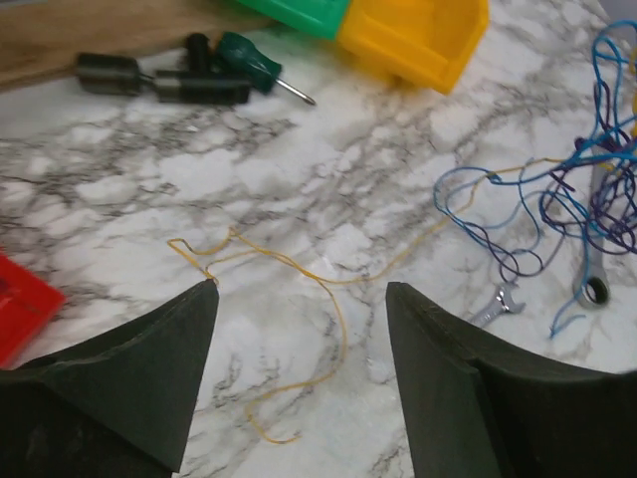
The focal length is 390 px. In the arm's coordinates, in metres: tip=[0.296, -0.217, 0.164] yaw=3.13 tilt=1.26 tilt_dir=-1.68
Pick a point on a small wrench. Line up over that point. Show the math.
Small wrench: pixel (503, 304)
Spot straight below the gripper: (252, 342)
Gap right in the picture ≈ 0.224 m
Gap up in the picture ≈ 0.041 m
Picture right, in the arm's axes = (cos(yaw), sin(yaw)) = (cos(3.13), sin(3.13)) = (-1.000, 0.012)
Picture up, in the arm's axes = (-sin(yaw), cos(yaw)) = (-0.012, -1.000)
Move = gap right · picture right + gap up · picture up = 0.224 · (-1.000, 0.012) + 0.041 · (-0.012, -1.000) = (-0.224, -0.038) m
Goal = tip + move = (0.296, -0.217) + (-0.224, -0.038) = (0.072, -0.255) m
Distance to move = √((-0.224)² + (-0.038)²) = 0.227 m
Lined up before moving (within 0.02 m)? 0.227 ≥ 0.02, so no
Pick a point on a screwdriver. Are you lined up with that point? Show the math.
Screwdriver: pixel (235, 49)
Spot straight below the gripper: (252, 342)
Gap right in the picture ≈ -0.034 m
Gap up in the picture ≈ 0.231 m
Picture right, in the arm's axes = (cos(yaw), sin(yaw)) = (cos(3.13), sin(3.13)) = (-1.000, 0.012)
Picture up, in the arm's axes = (-sin(yaw), cos(yaw)) = (-0.012, -1.000)
Move = gap right · picture right + gap up · picture up = -0.034 · (-1.000, 0.012) + 0.231 · (-0.012, -1.000) = (0.031, -0.231) m
Goal = tip + move = (0.296, -0.217) + (0.031, -0.231) = (0.327, -0.448) m
Distance to move = √(0.031² + (-0.231)²) = 0.233 m
Lined up (within 0.02 m)? 0.233 ≥ 0.02, so no
